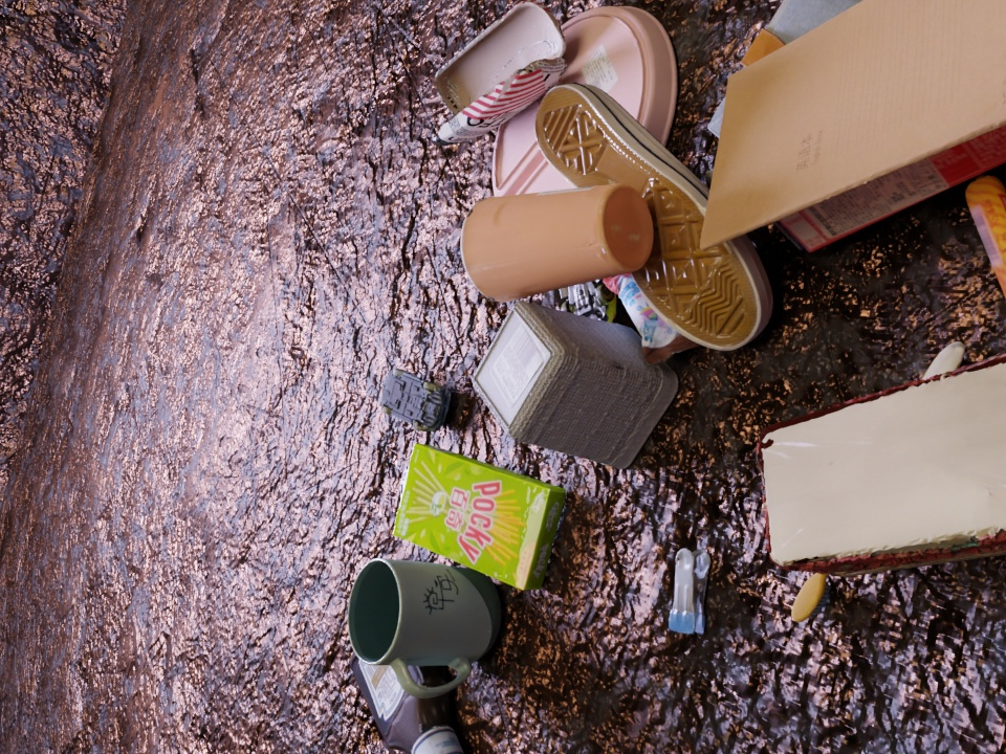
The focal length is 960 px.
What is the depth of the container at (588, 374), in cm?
71.5
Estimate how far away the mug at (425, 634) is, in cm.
79.0
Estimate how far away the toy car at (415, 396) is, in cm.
95.1
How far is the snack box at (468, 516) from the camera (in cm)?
81.4
